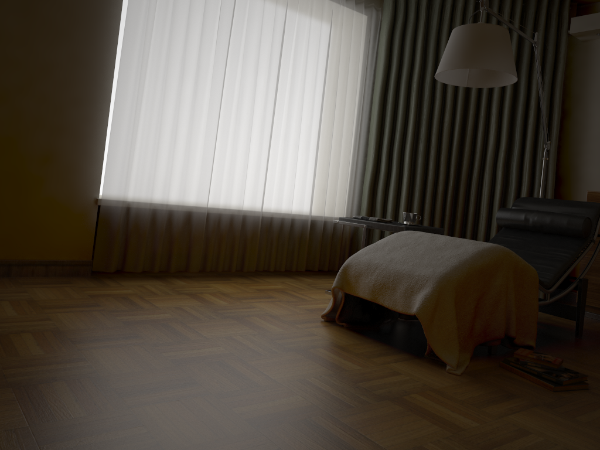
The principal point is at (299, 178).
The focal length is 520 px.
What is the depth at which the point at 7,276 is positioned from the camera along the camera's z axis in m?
2.89

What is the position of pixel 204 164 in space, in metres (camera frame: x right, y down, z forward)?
(-0.65, -0.09, 3.49)

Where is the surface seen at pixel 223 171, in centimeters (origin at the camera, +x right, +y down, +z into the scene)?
(-53, -5, 361)

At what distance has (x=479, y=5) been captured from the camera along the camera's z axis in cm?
433

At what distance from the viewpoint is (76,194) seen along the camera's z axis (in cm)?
310

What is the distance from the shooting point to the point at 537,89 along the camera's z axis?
4.22 meters

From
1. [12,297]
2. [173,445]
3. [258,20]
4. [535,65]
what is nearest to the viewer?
[173,445]

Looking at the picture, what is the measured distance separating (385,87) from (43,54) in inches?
104

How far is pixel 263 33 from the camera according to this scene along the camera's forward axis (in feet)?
12.4

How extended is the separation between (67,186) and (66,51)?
2.59 feet

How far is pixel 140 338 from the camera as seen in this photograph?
208cm

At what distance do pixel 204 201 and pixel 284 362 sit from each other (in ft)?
5.61

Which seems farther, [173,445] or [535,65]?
[535,65]

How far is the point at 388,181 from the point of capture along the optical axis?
173 inches

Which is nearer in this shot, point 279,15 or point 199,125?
point 199,125

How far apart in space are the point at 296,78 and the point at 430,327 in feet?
7.67

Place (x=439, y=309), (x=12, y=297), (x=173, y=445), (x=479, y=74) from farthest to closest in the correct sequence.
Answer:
(x=479, y=74), (x=12, y=297), (x=439, y=309), (x=173, y=445)

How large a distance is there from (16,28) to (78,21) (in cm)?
34

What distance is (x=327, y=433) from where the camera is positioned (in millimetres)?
1437

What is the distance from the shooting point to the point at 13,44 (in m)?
2.86

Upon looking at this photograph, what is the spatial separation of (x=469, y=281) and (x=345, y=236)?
211 centimetres

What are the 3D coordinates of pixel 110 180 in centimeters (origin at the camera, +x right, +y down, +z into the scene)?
(-115, 1, 314)

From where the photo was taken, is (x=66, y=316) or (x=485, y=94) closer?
(x=66, y=316)
